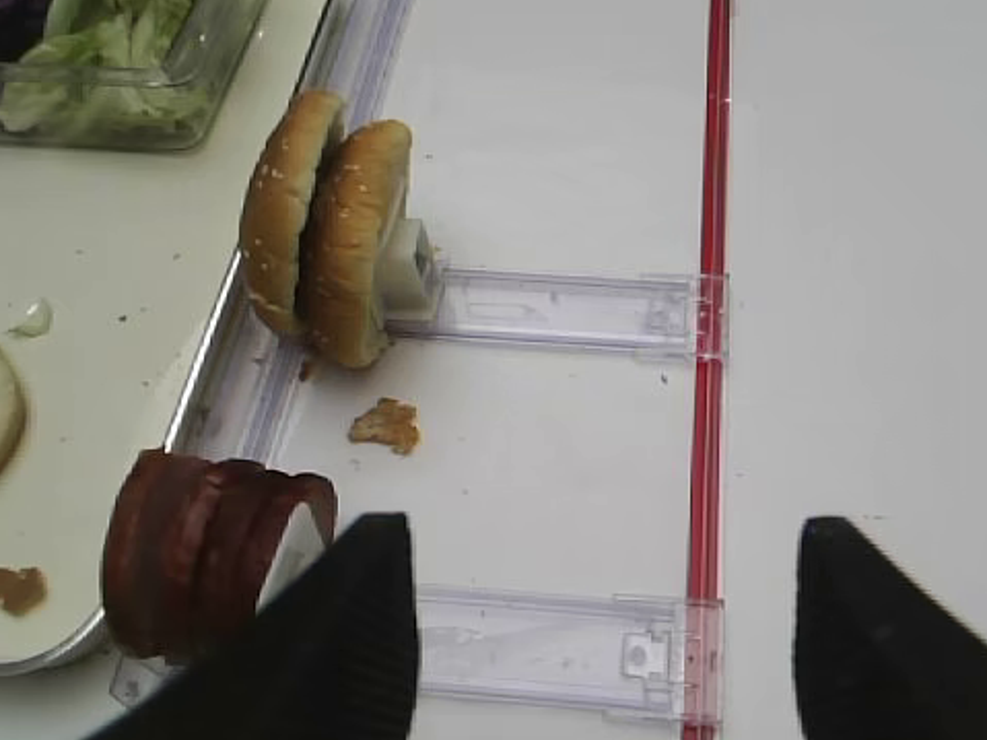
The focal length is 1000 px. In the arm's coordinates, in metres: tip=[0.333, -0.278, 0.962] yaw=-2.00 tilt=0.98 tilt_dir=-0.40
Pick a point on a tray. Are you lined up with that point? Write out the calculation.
Tray: at (151, 295)
Spot straight below the gripper: below the picture
Error right in the picture: about -0.191 m
Error up in the picture: about 0.198 m
Picture right, in the arm's axes = (cos(yaw), sin(yaw)) = (cos(-2.00), sin(-2.00)) = (-0.416, -0.909)
Picture up, in the arm's axes = (-sin(yaw), cos(yaw)) = (0.909, -0.416)
Move = error right * picture right + error up * picture up = -0.191 * (-0.416, -0.909) + 0.198 * (0.909, -0.416) = (0.259, 0.091) m
Goal = tip + move = (0.333, -0.278) + (0.259, 0.091) = (0.592, -0.187) m
Distance to move = sqrt(0.259^2 + 0.091^2) = 0.275 m
Lined up (within 0.02 m)? 0.275 >= 0.02, so no
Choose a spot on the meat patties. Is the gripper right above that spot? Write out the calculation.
Meat patties: at (200, 549)
Spot straight below the gripper: below the picture
Error right in the picture: about -0.120 m
Error up in the picture: about 0.068 m
Picture right, in the arm's axes = (cos(yaw), sin(yaw)) = (cos(-2.00), sin(-2.00)) = (-0.416, -0.909)
Picture up, in the arm's axes = (-sin(yaw), cos(yaw)) = (0.909, -0.416)
Move = error right * picture right + error up * picture up = -0.120 * (-0.416, -0.909) + 0.068 * (0.909, -0.416) = (0.112, 0.081) m
Goal = tip + move = (0.333, -0.278) + (0.112, 0.081) = (0.445, -0.197) m
Distance to move = sqrt(0.112^2 + 0.081^2) = 0.138 m
Lined up (within 0.02 m)? 0.138 >= 0.02, so no
